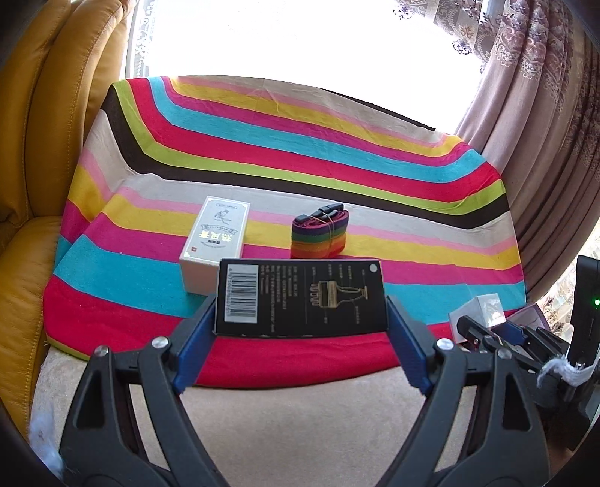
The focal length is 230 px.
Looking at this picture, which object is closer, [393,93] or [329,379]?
[329,379]

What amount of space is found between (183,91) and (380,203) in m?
0.523

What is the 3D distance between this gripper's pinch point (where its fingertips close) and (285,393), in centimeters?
9.9

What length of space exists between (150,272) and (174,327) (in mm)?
72

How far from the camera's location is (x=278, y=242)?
288 millimetres

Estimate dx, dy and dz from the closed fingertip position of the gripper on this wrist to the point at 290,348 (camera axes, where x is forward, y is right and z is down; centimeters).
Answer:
(5.8, -1.0, 6.7)

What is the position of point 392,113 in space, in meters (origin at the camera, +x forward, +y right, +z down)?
(0.602, 0.275, -0.372)

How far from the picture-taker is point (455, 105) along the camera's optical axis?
560 mm

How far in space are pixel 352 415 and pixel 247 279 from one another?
0.152 metres

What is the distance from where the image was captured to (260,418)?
13.3 centimetres

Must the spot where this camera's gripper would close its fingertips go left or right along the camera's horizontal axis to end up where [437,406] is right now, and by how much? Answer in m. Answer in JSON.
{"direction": "right", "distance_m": 0.037}

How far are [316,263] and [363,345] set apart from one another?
14.4 cm

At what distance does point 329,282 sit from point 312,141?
471 millimetres

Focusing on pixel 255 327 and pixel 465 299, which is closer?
pixel 255 327

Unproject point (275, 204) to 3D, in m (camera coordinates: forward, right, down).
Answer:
(0.346, -0.041, -0.045)

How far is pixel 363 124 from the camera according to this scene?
57.4 cm

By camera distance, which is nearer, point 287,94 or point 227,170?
point 227,170

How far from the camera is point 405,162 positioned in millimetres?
566

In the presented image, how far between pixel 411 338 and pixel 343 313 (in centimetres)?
3.4

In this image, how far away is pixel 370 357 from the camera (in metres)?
0.194

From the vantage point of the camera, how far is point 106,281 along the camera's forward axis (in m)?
0.178

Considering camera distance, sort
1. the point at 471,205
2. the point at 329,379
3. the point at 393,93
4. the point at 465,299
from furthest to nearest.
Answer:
the point at 393,93 > the point at 471,205 > the point at 465,299 > the point at 329,379

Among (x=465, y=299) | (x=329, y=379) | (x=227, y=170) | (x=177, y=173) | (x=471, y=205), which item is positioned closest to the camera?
(x=329, y=379)

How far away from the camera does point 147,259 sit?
0.216m

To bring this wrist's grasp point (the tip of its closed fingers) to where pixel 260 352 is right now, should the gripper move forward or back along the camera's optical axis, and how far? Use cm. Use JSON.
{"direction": "forward", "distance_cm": 4.9}

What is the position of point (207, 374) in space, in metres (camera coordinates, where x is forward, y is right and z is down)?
(0.152, -0.077, 0.114)

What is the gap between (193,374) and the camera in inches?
2.72
